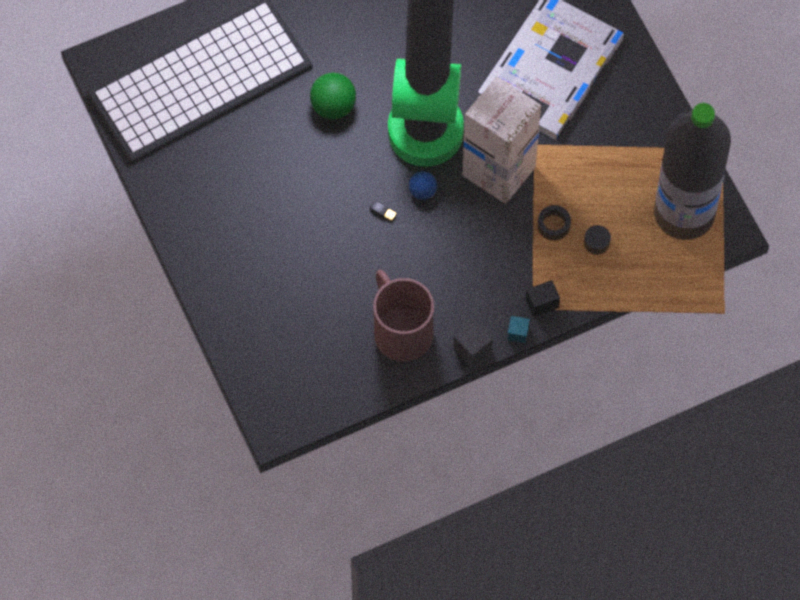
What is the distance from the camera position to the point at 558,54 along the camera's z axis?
180.19 inches

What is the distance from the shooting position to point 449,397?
5.193 m

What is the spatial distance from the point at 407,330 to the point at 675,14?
4.177 ft

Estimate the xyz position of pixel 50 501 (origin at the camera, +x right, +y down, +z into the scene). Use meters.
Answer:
(-0.566, 0.326, 5.122)

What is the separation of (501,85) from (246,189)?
1.358 ft

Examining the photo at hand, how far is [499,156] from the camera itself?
4383 mm

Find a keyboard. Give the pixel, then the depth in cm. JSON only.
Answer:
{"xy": [199, 80], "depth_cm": 456.5}

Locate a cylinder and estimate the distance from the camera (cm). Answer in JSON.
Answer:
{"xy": [597, 239], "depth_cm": 445.9}

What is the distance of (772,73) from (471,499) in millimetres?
936

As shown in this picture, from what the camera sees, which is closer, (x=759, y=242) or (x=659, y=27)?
(x=759, y=242)

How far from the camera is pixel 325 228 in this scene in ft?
14.728

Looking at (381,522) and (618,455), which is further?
(381,522)

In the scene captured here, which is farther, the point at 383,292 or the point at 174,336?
the point at 174,336

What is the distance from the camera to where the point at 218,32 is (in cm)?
459.6

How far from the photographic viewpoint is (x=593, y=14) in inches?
182.14

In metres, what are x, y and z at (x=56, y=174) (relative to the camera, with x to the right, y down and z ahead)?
(-0.581, -0.212, 5.356)

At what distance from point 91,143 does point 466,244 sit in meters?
1.109

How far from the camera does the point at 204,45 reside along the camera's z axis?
15.051 ft

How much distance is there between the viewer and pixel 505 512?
3.780 metres
